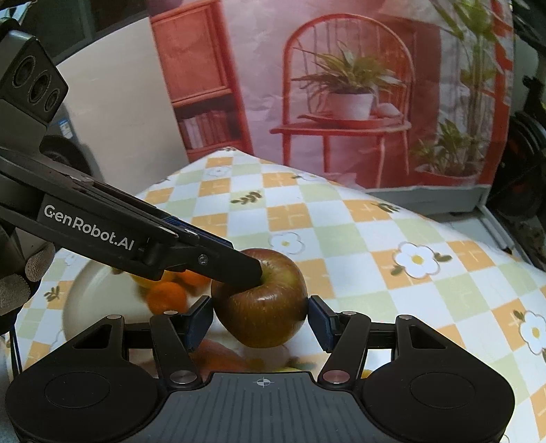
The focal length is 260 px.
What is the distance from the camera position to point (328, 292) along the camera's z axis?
0.814 ft

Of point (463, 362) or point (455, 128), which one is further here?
point (455, 128)

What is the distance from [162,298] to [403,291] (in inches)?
9.37

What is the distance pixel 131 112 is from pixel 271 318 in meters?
1.178

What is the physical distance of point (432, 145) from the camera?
0.786 meters

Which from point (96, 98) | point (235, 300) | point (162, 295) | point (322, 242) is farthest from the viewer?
point (96, 98)

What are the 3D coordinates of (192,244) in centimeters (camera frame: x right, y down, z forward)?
(-3.2, 0.9, 10.0)

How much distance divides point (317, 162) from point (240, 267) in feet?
2.513

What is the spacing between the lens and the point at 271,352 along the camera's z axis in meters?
0.202

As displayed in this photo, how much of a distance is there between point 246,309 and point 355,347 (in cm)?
6.7

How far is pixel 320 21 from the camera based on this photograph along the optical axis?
1.816 feet

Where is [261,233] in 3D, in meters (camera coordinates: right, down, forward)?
(-0.015, 0.016, 0.331)

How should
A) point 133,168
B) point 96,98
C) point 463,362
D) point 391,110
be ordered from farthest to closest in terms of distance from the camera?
point 133,168
point 96,98
point 391,110
point 463,362

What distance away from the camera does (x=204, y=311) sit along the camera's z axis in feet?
0.368

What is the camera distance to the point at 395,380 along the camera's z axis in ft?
0.164

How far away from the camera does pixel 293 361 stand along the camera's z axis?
0.635 feet

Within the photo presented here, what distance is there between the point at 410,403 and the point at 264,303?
9.0 cm

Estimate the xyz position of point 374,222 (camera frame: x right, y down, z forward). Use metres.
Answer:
(0.135, 0.000, 0.326)

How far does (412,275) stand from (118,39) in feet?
4.118

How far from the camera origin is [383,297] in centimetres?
23.4

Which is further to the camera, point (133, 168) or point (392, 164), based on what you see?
point (133, 168)

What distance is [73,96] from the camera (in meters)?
0.850
